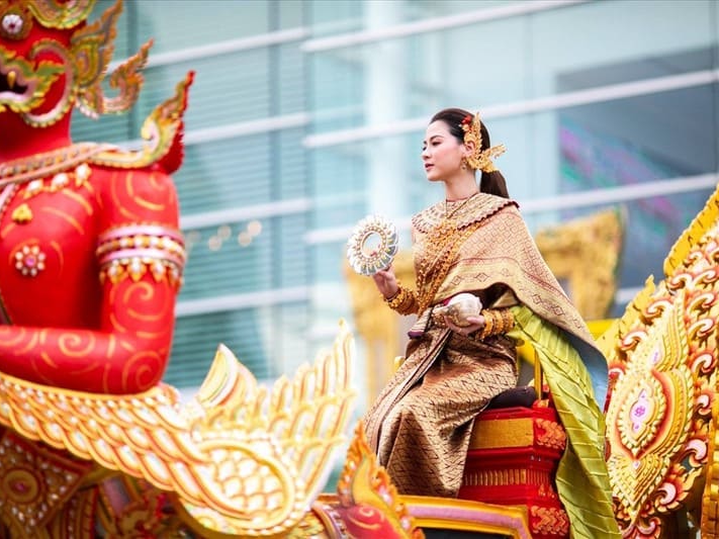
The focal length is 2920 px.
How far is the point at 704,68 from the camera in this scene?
21649mm

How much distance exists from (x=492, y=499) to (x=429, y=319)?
0.74 m

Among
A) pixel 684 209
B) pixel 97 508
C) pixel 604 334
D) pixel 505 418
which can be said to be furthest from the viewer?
pixel 684 209

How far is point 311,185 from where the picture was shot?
23.2 meters

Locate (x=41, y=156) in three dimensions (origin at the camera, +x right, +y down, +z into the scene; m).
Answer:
(-0.66, -0.24, 6.09)

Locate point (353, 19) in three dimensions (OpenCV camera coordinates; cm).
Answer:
(-5, -201, 2350)

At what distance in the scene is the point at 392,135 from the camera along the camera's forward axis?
23003mm

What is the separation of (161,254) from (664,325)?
456 centimetres

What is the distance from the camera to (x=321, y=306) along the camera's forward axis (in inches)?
925

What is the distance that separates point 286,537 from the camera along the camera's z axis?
609 cm

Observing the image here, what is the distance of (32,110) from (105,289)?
1.48 feet

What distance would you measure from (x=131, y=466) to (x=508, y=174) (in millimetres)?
16501

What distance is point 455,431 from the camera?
811 centimetres

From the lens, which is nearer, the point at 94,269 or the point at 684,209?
the point at 94,269

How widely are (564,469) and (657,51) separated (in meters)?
13.7

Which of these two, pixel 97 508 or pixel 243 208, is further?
pixel 243 208

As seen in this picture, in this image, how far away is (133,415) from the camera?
581 centimetres

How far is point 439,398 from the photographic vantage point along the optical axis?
8079mm

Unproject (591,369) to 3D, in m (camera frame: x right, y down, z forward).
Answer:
(0.69, 0.30, 8.74)

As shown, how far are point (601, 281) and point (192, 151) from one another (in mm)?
3900

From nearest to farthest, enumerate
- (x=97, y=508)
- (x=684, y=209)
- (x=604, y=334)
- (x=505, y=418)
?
(x=97, y=508) < (x=505, y=418) < (x=604, y=334) < (x=684, y=209)

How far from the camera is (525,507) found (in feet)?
26.0

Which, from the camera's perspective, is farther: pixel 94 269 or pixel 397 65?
pixel 397 65
